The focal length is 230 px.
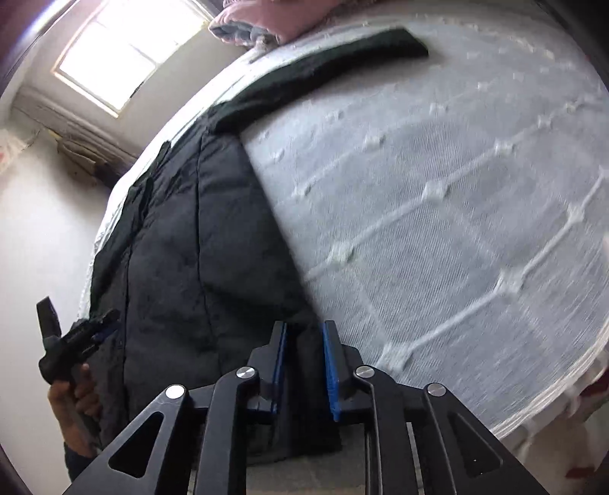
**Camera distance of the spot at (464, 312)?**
Approximately 10.1 cm.

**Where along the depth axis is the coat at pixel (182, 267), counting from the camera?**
It's about 21.4 cm away.

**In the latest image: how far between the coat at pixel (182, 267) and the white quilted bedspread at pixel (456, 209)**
approx 23.9 cm

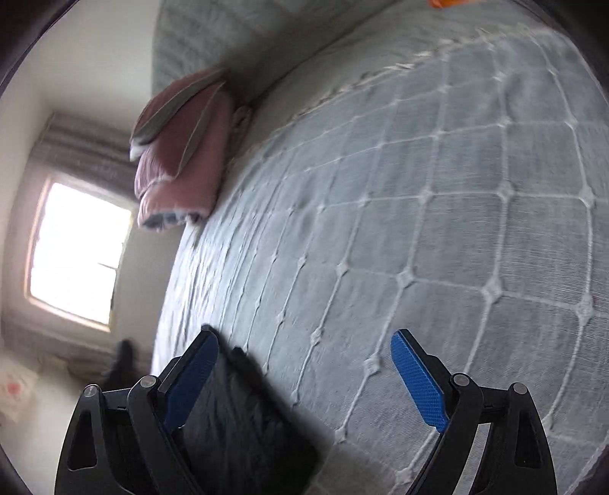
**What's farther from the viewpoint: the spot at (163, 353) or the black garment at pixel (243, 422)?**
I think the spot at (163, 353).

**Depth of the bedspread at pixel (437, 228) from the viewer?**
The depth is 14.5 cm.

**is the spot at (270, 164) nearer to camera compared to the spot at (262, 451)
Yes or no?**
no

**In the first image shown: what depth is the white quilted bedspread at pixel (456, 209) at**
12.1 cm, roughly.

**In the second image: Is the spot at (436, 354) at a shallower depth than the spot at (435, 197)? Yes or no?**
yes

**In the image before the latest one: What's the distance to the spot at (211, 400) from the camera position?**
The spot at (211, 400) sits about 6.2 cm away.

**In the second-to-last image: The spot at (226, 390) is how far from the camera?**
Close to 6.7 cm.

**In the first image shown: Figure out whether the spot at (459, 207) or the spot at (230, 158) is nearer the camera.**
The spot at (459, 207), by the look of it.

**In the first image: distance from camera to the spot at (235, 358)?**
The camera is 13.8 cm from the spot at (235, 358).

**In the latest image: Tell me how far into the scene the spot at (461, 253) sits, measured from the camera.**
Somewhere near 12.7 cm.

